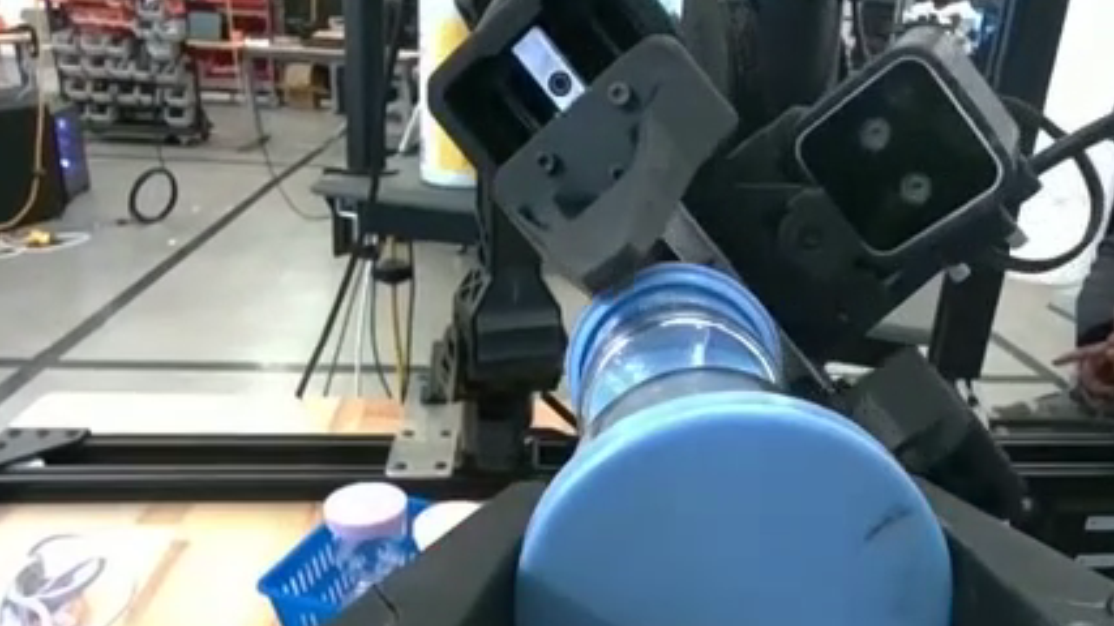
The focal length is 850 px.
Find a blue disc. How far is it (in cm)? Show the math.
Position in the image: (734, 569)
Edge pixels: (517, 594), (950, 594)
Size in the image = 950 - 517 = 433 px
Real size ~ 4.3 cm
Depth = focal length * real size / size in the image = 850 * 4.3 / 433 = 8.4 cm
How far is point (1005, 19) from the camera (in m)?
0.58
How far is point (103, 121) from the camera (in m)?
4.76
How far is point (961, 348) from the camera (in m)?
0.68
